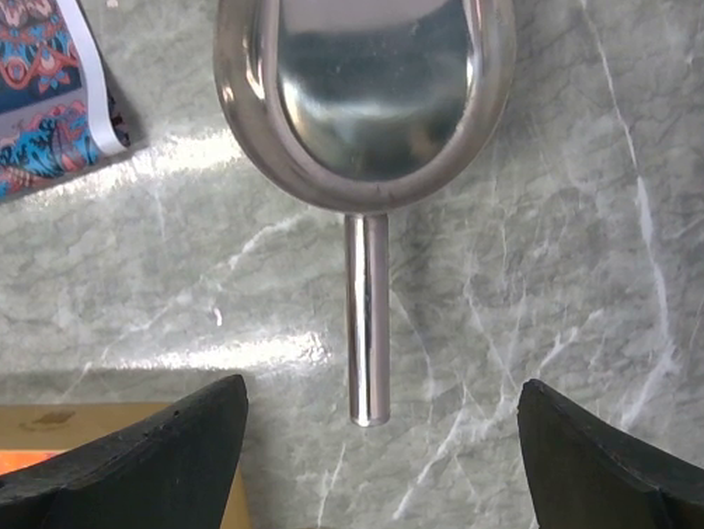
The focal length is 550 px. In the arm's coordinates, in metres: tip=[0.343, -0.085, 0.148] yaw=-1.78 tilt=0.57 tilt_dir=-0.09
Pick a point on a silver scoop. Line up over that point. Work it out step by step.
Silver scoop: pixel (361, 94)
Spot straight below the gripper: (412, 276)
Error right in the picture ≈ -0.023 m
Error up in the picture ≈ 0.086 m
Picture right, in the arm's axes = (cos(yaw), sin(yaw)) = (cos(-1.78), sin(-1.78)) = (-0.208, -0.978)
Picture up, in the arm's axes = (-sin(yaw), cos(yaw)) = (0.978, -0.208)
Move = error right × picture right + error up × picture up = -0.023 × (-0.208, -0.978) + 0.086 × (0.978, -0.208) = (0.089, 0.005) m
Target = tip + move = (0.343, -0.085) + (0.089, 0.005) = (0.432, -0.080) m
Length of the move = √(0.089² + 0.005²) = 0.089 m
Lined up already (within 0.02 m)? 0.089 ≥ 0.02, so no
